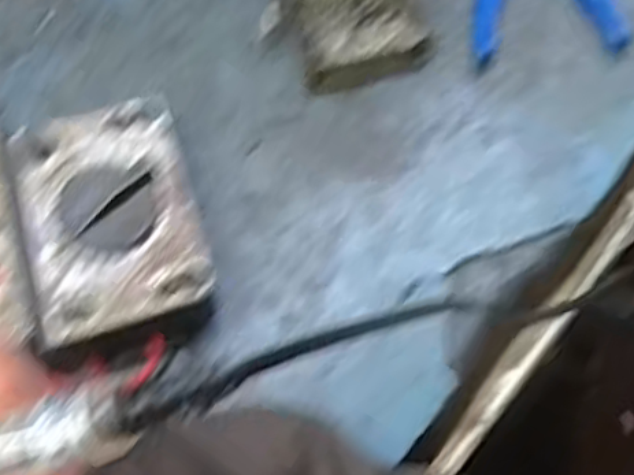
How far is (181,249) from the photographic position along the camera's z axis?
380mm

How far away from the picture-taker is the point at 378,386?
0.394m

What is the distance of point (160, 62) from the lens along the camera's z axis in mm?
471

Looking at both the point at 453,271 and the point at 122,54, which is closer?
the point at 453,271

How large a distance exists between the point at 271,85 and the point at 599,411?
0.873 m

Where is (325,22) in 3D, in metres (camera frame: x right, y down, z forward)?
(0.004, -0.118, 0.471)

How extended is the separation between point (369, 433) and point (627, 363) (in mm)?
899

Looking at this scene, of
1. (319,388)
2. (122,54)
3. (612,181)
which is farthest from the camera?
(122,54)

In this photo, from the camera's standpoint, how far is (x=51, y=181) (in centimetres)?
39.4

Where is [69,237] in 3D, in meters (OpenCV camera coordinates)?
(-0.110, 0.000, 0.379)

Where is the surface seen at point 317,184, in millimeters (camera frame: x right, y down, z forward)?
(0, -27, 438)

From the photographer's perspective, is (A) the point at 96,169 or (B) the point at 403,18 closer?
(A) the point at 96,169

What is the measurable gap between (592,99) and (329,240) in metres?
0.160

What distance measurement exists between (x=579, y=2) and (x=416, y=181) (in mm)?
146

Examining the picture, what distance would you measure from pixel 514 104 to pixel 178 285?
205 millimetres

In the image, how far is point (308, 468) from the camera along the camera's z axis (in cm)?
30.7

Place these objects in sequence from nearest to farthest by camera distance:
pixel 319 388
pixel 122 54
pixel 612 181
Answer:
1. pixel 319 388
2. pixel 612 181
3. pixel 122 54

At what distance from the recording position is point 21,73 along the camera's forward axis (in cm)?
46.8

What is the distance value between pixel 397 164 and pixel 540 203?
0.073 metres

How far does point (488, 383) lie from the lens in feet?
1.378

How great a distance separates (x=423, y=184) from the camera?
435 millimetres

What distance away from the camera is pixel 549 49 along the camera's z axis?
1.531 ft

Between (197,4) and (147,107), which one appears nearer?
(147,107)
